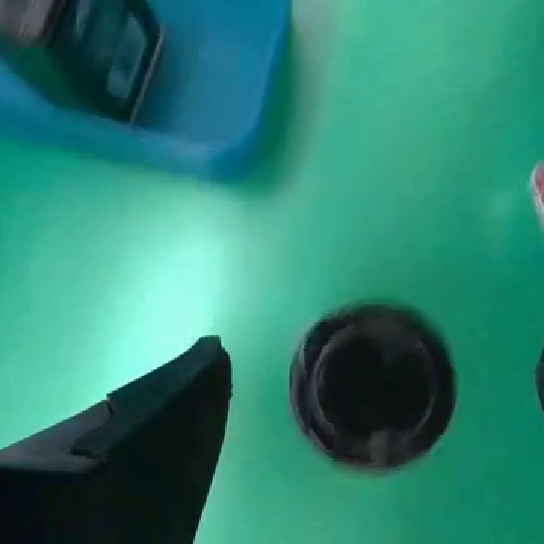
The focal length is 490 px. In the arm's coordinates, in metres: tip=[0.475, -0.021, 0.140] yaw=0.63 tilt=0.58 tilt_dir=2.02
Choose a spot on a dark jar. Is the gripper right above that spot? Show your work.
Dark jar: pixel (370, 384)
Going straight down, the gripper lands at: (373, 364)
Gap right in the picture ≈ 0.000 m
Gap up in the picture ≈ -0.005 m
Picture right, in the arm's axes = (cos(yaw), sin(yaw)) = (cos(0.63), sin(0.63)) = (0.808, 0.589)
Picture up, in the arm's axes = (-sin(yaw), cos(yaw)) = (-0.589, 0.808)
Move = gap right · picture right + gap up · picture up = 0.000 · (0.808, 0.589) + (-0.005) · (-0.589, 0.808) = (0.003, -0.004) m
Goal = tip + move = (0.475, -0.021) + (0.003, -0.004) = (0.478, -0.025) m
Distance to move = √(0.003² + (-0.004)²) = 0.005 m
Lined up (within 0.02 m)? 0.005 < 0.02, so yes
